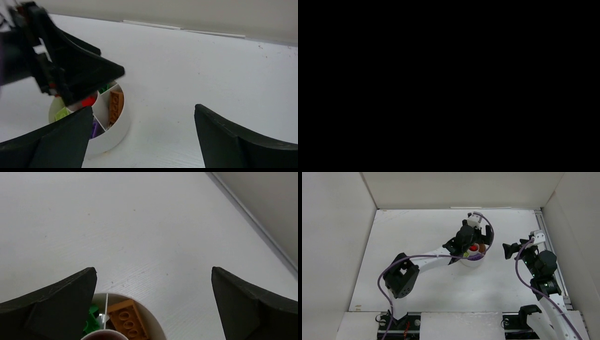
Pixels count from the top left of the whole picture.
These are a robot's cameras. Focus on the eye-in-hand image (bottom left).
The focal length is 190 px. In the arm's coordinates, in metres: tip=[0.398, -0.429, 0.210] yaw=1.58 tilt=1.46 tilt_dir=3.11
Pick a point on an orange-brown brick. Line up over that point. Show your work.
Orange-brown brick: pixel (128, 320)
Where the gripper would land: (130, 305)
Error right in the image ≈ 0.001 m
Error up in the image ≈ -0.013 m
Image right, in the arm's axes = (cos(yaw), sin(yaw)) = (cos(1.58), sin(1.58)) = (-0.009, 1.000)
Image up, in the arm's axes = (-sin(yaw), cos(yaw)) = (-1.000, -0.009)
Move = error right × image right + error up × image up = 0.001 × (-0.009, 1.000) + (-0.013) × (-1.000, -0.009) = (0.013, 0.001) m
Goal = tip + move = (0.398, -0.429) + (0.013, 0.001) = (0.411, -0.428) m
Distance to move = √(0.013² + 0.001²) = 0.013 m
Lined up before the move (within 0.02 m)? 0.013 < 0.02, so yes
